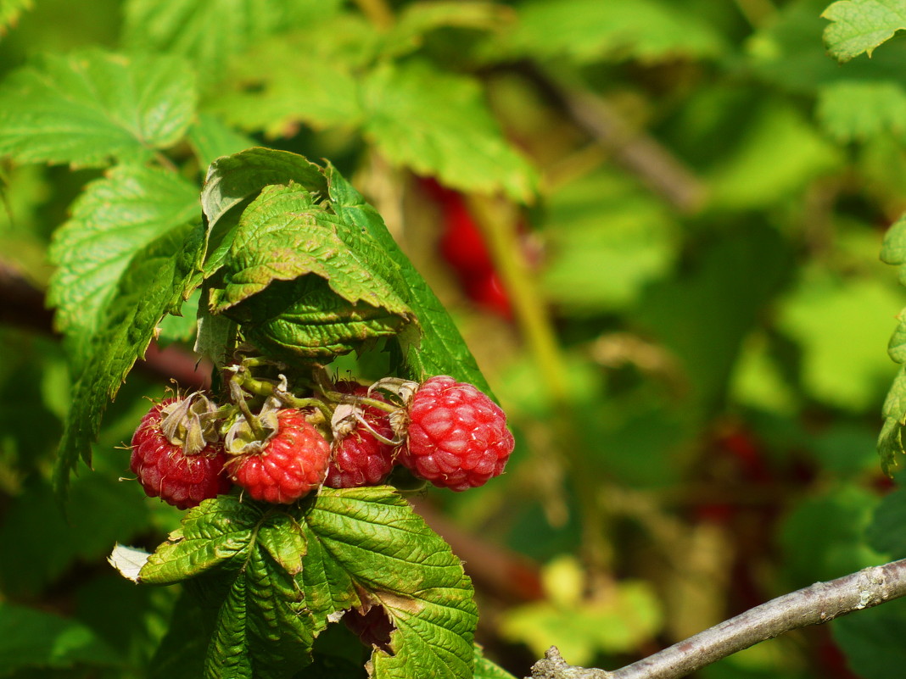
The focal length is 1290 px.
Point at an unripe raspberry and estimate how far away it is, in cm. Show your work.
Pixel: (455, 436)
Opposite edges: (421, 386), (487, 481)
Size in pixels = √((487 - 421)² + (481 - 386)²) = 116 px
Actual size ≈ 1.7 cm
Distance from the camera = focal length · actual size / size in pixels = 1290 · 1.7 / 116 = 18.9 cm
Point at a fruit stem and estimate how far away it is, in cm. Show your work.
Pixel: (280, 394)
Opposite edges: (237, 378), (332, 413)
Size in pixels = √((332 - 237)² + (413 - 378)²) = 101 px
Actual size ≈ 1.5 cm
Distance from the camera = focal length · actual size / size in pixels = 1290 · 1.5 / 101 = 19.2 cm
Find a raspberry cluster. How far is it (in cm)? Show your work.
Pixel: (318, 439)
Opposite edges: (133, 450), (506, 428)
Size in pixels = √((506 - 133)² + (450 - 428)²) = 374 px
Actual size ≈ 5.5 cm
Distance from the camera = focal length · actual size / size in pixels = 1290 · 5.5 / 374 = 19.0 cm
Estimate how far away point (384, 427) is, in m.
0.192
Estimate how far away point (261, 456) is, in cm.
17.9
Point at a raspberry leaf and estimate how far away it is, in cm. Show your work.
Pixel: (125, 335)
Opposite edges: (55, 485), (186, 225)
Size in pixels = √((186 - 55)² + (485 - 225)²) = 291 px
Actual size ≈ 4.6 cm
Distance from the camera = focal length · actual size / size in pixels = 1290 · 4.6 / 291 = 20.4 cm
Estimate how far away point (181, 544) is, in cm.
18.3
